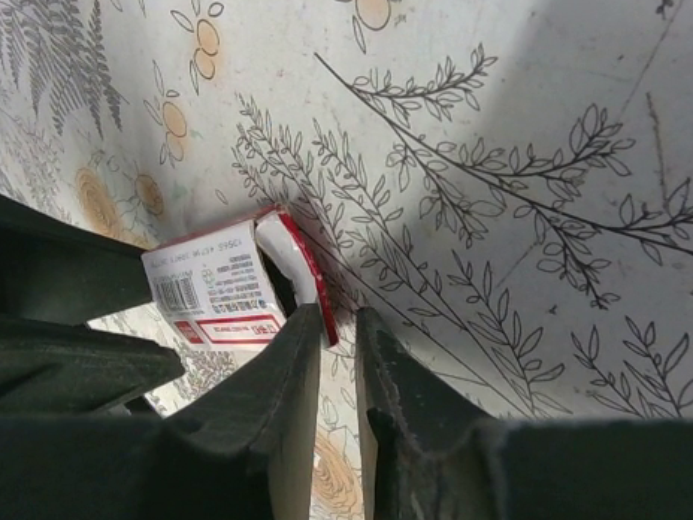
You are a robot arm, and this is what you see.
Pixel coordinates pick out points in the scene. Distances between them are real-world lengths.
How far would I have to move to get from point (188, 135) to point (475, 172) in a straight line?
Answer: around 10.1 cm
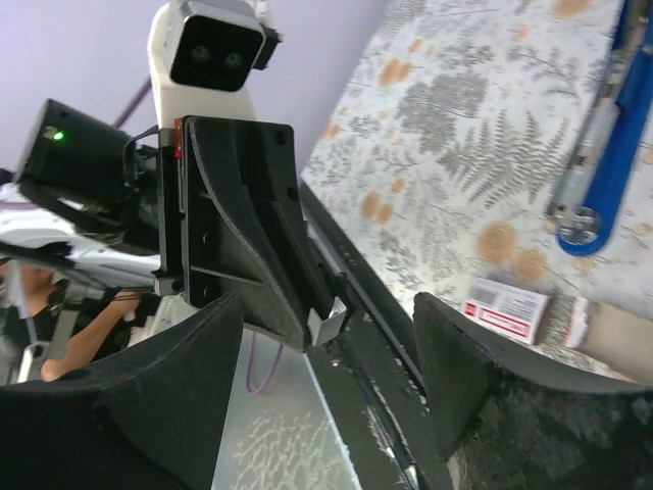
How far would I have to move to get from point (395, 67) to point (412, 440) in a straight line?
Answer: around 50.4 cm
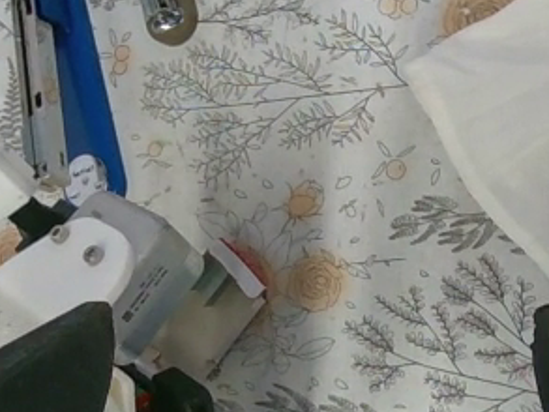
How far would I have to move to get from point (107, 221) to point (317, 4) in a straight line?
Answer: around 18.2 cm
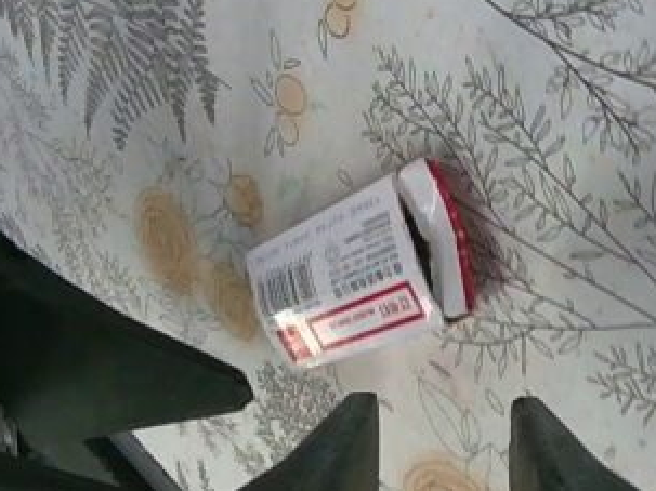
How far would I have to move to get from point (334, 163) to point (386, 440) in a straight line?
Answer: around 8.2 cm
